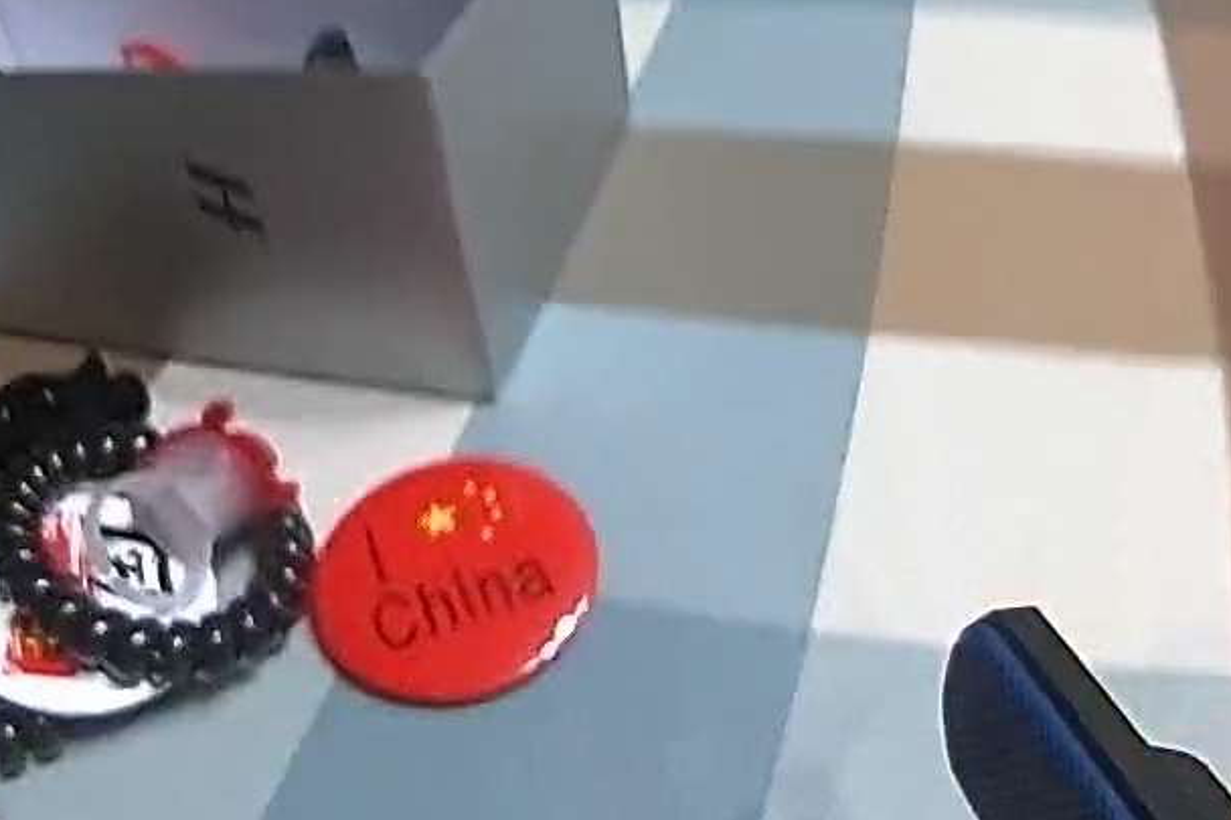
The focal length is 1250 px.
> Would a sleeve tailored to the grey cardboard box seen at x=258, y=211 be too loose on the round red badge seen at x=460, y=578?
Yes
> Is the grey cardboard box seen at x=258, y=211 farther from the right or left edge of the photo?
Right
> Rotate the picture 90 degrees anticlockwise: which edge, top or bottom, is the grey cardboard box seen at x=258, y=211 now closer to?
Bottom
